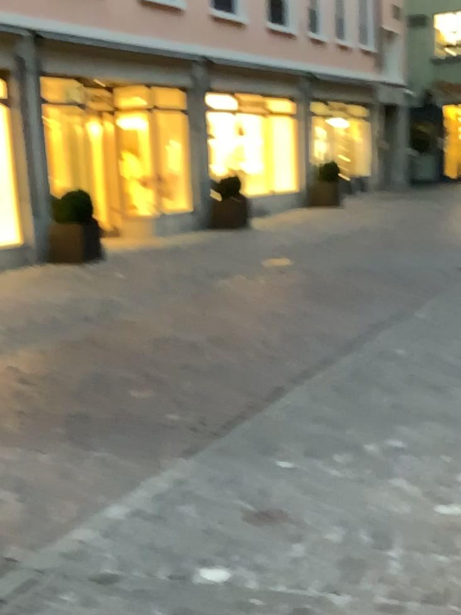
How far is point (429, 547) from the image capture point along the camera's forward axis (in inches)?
130

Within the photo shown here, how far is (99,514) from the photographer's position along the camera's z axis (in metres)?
3.88

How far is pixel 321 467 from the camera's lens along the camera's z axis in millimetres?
4270

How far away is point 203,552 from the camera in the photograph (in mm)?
3434

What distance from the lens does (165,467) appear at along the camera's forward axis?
4426 mm

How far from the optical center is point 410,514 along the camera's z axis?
3629 mm

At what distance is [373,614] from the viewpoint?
287cm
